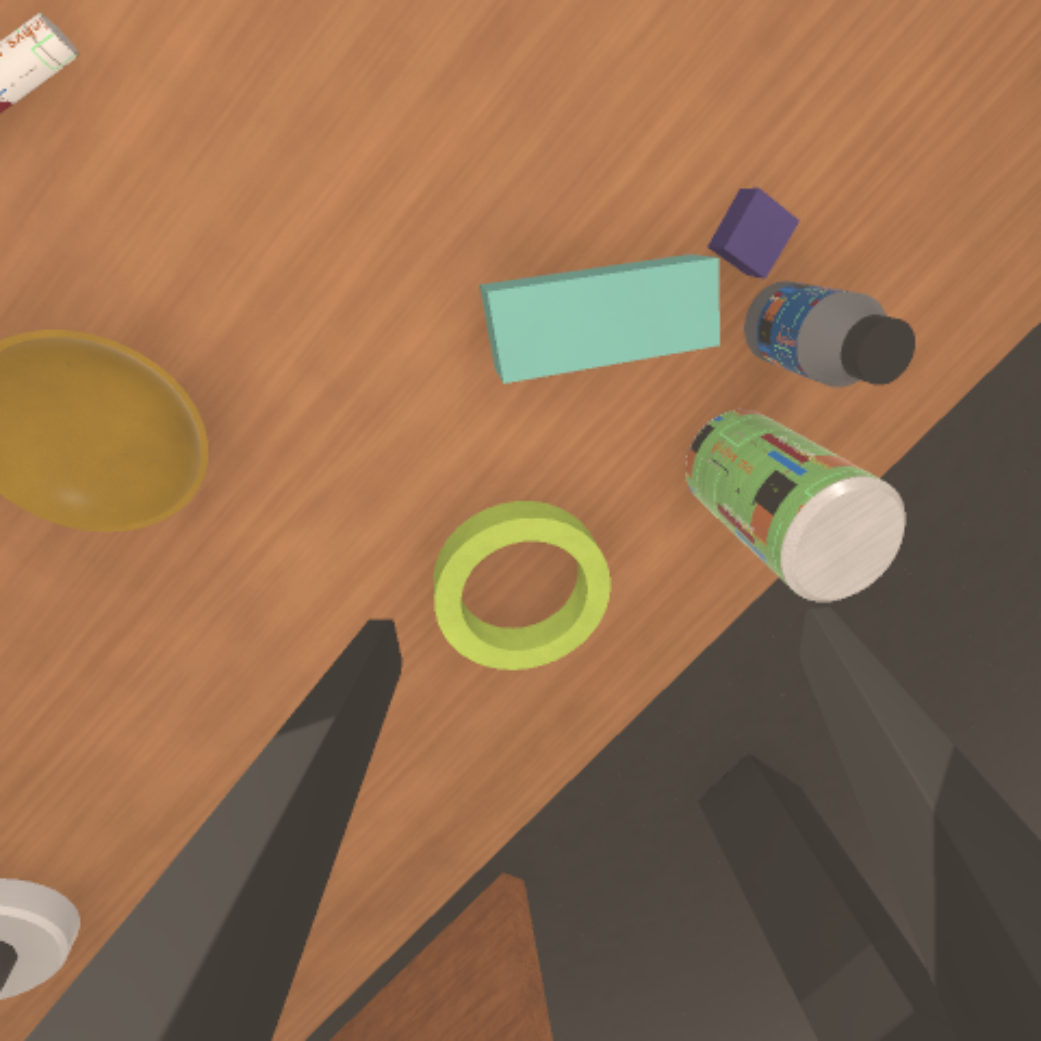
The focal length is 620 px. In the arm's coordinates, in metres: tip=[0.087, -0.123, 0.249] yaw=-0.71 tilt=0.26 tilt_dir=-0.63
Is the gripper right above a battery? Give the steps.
Battery: at (5, 74)
Going straight down, the gripper lands at: (466, 350)
Offset right in the picture: about -0.154 m
Offset up in the picture: about 0.113 m
Picture right, in the arm's axes = (cos(yaw), sin(yaw)) = (cos(-0.71), sin(-0.71)) = (0.758, -0.652)
Picture up, in the arm's axes = (-sin(yaw), cos(yaw)) = (0.652, 0.758)
Move = offset right * picture right + offset up * picture up = -0.154 * (0.758, -0.652) + 0.113 * (0.652, 0.758) = (-0.043, 0.186) m
New position = tip + move = (0.087, -0.123) + (-0.043, 0.186) = (0.044, 0.063) m
Distance to move = sqrt((-0.043)^2 + 0.186^2) = 0.191 m
Lined up (within 0.02 m)? 0.191 >= 0.02, so no
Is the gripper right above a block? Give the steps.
Block: at (601, 315)
Going straight down, the gripper lands at: (466, 350)
Offset right in the picture: about 0.064 m
Offset up in the picture: about 0.018 m
Picture right, in the arm's axes = (cos(yaw), sin(yaw)) = (cos(-0.71), sin(-0.71)) = (0.758, -0.652)
Picture up, in the arm's axes = (-sin(yaw), cos(yaw)) = (0.652, 0.758)
Move = offset right * picture right + offset up * picture up = 0.064 * (0.758, -0.652) + 0.018 * (0.652, 0.758) = (0.060, -0.028) m
New position = tip + move = (0.087, -0.123) + (0.060, -0.028) = (0.147, -0.151) m
Distance to move = sqrt(0.060^2 + (-0.028)^2) = 0.066 m
Lined up (within 0.02 m)? 0.066 >= 0.02, so no
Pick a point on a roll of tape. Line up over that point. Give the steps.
Roll of tape: at (534, 636)
Going straight down, the gripper lands at: (466, 350)
Offset right in the picture: about 0.021 m
Offset up in the picture: about -0.180 m
Picture right, in the arm's axes = (cos(yaw), sin(yaw)) = (cos(-0.71), sin(-0.71)) = (0.758, -0.652)
Picture up, in the arm's axes = (-sin(yaw), cos(yaw)) = (0.652, 0.758)
Move = offset right * picture right + offset up * picture up = 0.021 * (0.758, -0.652) + (-0.180) * (0.652, 0.758) = (-0.101, -0.150) m
New position = tip + move = (0.087, -0.123) + (-0.101, -0.150) = (-0.014, -0.273) m
Distance to move = sqrt((-0.101)^2 + (-0.150)^2) = 0.181 m
Lined up already (within 0.02 m)? 0.181 >= 0.02, so no
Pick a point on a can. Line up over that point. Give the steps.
Can: at (797, 504)
Going straight down, the gripper lands at: (466, 350)
Offset right in the picture: about 0.132 m
Offset up in the picture: about -0.058 m
Picture right, in the arm's axes = (cos(yaw), sin(yaw)) = (cos(-0.71), sin(-0.71)) = (0.758, -0.652)
Picture up, in the arm's axes = (-sin(yaw), cos(yaw)) = (0.652, 0.758)
Move = offset right * picture right + offset up * picture up = 0.132 * (0.758, -0.652) + (-0.058) * (0.652, 0.758) = (0.062, -0.130) m
New position = tip + move = (0.087, -0.123) + (0.062, -0.130) = (0.149, -0.253) m
Distance to move = sqrt(0.062^2 + (-0.130)^2) = 0.144 m
Lined up already (within 0.02 m)? 0.144 >= 0.02, so no
